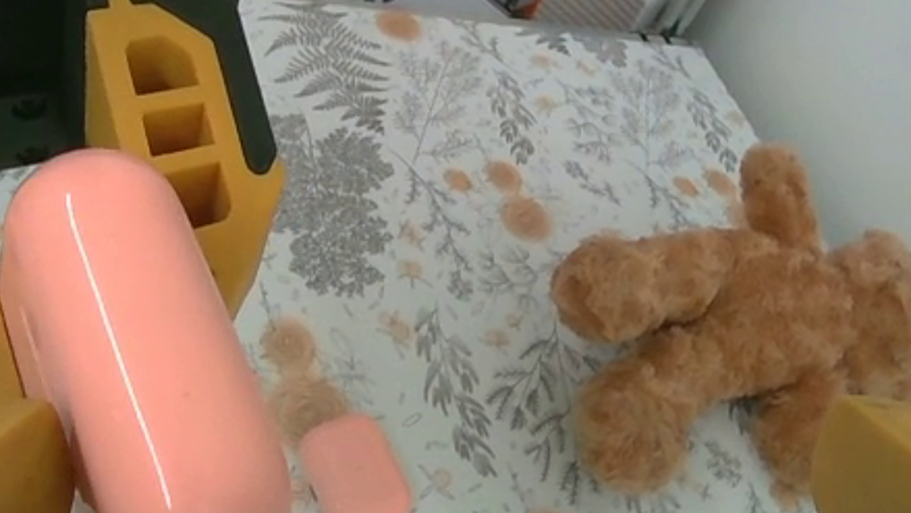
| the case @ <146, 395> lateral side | left |
